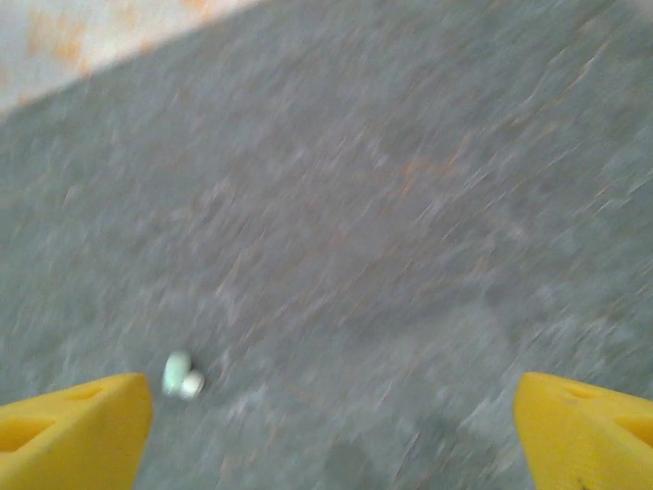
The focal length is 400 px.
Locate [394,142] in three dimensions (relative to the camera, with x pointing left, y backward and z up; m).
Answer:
(-0.046, -0.290, 0.072)

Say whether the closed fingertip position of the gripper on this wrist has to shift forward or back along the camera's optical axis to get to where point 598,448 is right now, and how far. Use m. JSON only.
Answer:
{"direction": "back", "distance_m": 0.028}

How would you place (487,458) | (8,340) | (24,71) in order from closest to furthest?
(487,458) < (8,340) < (24,71)

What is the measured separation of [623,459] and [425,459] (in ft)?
0.516

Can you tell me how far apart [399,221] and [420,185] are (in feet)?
0.100

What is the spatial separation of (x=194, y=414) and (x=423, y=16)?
355 mm

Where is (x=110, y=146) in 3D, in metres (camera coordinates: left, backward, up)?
(0.197, -0.355, 0.085)

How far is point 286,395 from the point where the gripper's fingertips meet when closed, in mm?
146

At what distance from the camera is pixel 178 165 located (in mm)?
326

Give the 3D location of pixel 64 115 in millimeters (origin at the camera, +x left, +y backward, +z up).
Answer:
(263, -391, 125)

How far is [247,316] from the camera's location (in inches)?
9.96

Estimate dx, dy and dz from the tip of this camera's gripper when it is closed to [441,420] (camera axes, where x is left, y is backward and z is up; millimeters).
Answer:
(-57, -111, -57)

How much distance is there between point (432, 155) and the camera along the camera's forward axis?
0.278 metres

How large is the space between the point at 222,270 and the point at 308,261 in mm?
61

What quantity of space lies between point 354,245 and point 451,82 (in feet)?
0.501

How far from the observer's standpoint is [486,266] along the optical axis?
23.5 centimetres

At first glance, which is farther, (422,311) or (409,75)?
(409,75)

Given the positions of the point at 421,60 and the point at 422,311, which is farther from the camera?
the point at 421,60

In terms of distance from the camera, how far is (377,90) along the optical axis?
0.316 meters

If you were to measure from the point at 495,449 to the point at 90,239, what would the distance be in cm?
31.2

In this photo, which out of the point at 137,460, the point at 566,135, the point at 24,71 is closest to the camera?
the point at 137,460

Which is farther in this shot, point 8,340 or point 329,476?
point 8,340

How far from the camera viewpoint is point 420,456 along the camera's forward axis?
0.654 ft

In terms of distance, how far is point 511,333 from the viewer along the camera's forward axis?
0.708 ft

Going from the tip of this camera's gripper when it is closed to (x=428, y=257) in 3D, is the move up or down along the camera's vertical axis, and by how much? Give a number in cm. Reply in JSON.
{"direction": "up", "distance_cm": 2.5}

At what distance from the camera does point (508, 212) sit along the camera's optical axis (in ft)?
0.810

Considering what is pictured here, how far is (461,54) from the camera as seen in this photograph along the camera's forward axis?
31.4 centimetres
